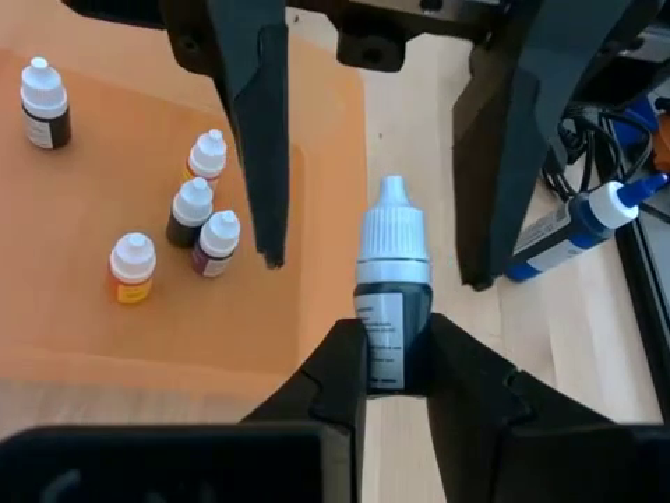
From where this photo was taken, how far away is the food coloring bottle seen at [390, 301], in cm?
9.5 centimetres
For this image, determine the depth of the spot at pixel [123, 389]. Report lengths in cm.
19.8 centimetres
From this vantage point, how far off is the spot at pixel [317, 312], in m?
0.255 metres
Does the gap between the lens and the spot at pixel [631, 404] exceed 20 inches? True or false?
false
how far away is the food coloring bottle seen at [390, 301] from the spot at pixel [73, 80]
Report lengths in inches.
9.7 inches
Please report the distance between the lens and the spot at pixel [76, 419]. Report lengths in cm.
18.5 centimetres
